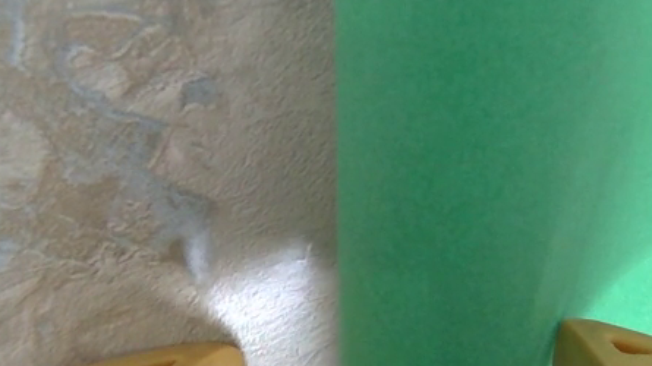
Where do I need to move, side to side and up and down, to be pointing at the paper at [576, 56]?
Right 2.6 centimeters, up 4.8 centimeters
